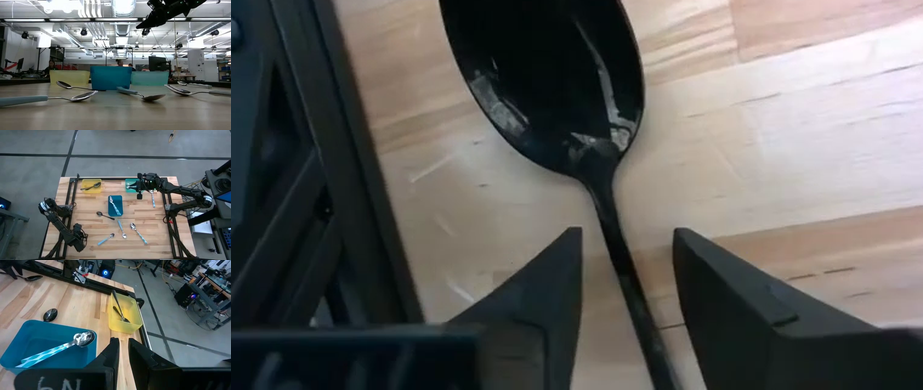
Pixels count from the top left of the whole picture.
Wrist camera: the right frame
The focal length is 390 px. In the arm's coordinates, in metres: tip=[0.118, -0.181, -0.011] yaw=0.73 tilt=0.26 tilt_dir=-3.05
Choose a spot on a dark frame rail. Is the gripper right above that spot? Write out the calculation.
Dark frame rail: at (336, 171)
Spot straight below the gripper: (630, 243)
Offset right in the image ≈ -0.087 m
Offset up in the image ≈ 0.019 m
Image right, in the arm's axes = (cos(yaw), sin(yaw)) = (cos(0.73), sin(0.73)) = (0.745, 0.667)
Image up, in the arm's axes = (-sin(yaw), cos(yaw)) = (-0.667, 0.745)
Move = offset right × image right + offset up × image up = -0.087 × (0.745, 0.667) + 0.019 × (-0.667, 0.745) = (-0.077, -0.044) m
Goal = tip + move = (0.118, -0.181) + (-0.077, -0.044) = (0.041, -0.225) m
Length of the move = √((-0.077)² + (-0.044)²) = 0.089 m
Lined up (within 0.02 m)? 0.089 ≥ 0.02, so no
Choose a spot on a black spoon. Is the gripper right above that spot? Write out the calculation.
Black spoon: at (548, 68)
Spot straight below the gripper: (630, 243)
Offset right in the image ≈ -0.019 m
Offset up in the image ≈ 0.046 m
Image right, in the arm's axes = (cos(yaw), sin(yaw)) = (cos(0.73), sin(0.73)) = (0.745, 0.667)
Image up, in the arm's axes = (-sin(yaw), cos(yaw)) = (-0.667, 0.745)
Move = offset right × image right + offset up × image up = -0.019 × (0.745, 0.667) + 0.046 × (-0.667, 0.745) = (-0.045, 0.022) m
Goal = tip + move = (0.118, -0.181) + (-0.045, 0.022) = (0.073, -0.159) m
Length of the move = √((-0.045)² + 0.022²) = 0.050 m
Lined up (within 0.02 m)? 0.050 ≥ 0.02, so no
